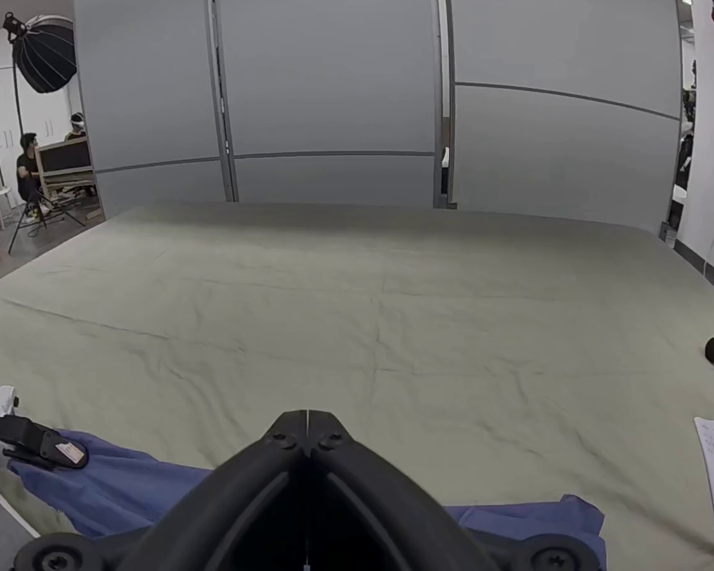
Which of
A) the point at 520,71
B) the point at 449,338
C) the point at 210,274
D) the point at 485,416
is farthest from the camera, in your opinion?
the point at 520,71

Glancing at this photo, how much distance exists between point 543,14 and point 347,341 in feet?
5.007

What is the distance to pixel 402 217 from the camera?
1.071 metres

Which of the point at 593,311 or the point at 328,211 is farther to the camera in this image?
the point at 328,211

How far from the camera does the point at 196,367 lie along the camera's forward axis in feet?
1.632

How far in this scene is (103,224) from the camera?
1.078 m

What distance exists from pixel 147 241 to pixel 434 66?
1268mm

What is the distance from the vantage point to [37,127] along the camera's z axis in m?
4.031

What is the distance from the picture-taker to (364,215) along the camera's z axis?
42.89 inches

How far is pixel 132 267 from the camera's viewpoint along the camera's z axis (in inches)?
30.73

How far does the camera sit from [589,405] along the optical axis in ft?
1.410

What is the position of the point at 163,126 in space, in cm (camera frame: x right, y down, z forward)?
(-96.8, -81.3, 153.2)

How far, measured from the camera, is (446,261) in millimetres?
807

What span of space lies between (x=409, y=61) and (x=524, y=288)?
109.5 centimetres

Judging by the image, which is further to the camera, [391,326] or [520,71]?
[520,71]

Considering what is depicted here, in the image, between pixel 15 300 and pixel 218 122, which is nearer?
pixel 15 300

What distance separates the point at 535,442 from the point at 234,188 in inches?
65.00

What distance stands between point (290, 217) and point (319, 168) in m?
0.570

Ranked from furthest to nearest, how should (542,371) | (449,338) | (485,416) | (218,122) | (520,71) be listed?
1. (218,122)
2. (520,71)
3. (449,338)
4. (542,371)
5. (485,416)

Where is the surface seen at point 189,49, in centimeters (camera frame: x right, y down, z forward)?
(-75.8, -112.0, 133.4)

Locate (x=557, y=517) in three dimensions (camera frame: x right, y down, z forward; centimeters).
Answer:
(19.5, 21.6, 26.4)

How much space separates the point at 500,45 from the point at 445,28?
235mm

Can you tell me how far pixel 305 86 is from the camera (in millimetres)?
1389
